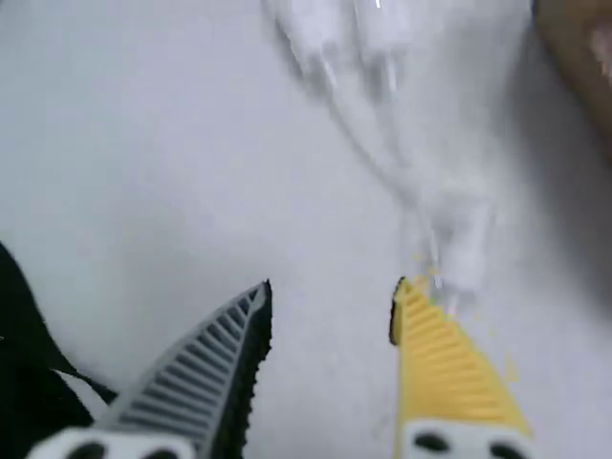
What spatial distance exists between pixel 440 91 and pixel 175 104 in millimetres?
155

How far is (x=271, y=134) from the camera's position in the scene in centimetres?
24.8

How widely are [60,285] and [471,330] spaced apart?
28.3cm

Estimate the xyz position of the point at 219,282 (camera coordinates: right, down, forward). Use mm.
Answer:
(-56, 34, 275)

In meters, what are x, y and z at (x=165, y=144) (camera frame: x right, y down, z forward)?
(-0.089, -0.053, 0.272)

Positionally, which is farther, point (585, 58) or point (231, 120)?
point (231, 120)

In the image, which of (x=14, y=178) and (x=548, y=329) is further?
(x=14, y=178)

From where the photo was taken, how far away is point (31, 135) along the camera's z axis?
0.306 meters

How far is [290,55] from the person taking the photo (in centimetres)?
23.7

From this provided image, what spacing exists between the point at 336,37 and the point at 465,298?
153 mm

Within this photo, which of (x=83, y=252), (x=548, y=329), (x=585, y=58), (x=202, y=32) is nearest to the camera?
(x=585, y=58)

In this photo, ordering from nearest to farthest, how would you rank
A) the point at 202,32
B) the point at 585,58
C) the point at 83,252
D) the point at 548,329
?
the point at 585,58, the point at 548,329, the point at 202,32, the point at 83,252

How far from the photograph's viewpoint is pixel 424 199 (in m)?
0.227

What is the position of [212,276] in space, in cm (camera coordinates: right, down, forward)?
(-6.0, 3.0, 27.6)

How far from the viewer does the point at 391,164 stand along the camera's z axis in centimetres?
23.0

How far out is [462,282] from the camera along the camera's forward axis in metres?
0.227

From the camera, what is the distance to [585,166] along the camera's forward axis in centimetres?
20.2

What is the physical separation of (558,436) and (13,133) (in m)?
0.393

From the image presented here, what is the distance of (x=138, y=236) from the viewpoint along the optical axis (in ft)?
0.951

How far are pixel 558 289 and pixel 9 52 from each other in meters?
0.375

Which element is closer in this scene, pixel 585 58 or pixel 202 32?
pixel 585 58

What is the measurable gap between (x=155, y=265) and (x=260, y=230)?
0.268ft

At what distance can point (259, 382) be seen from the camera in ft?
0.900
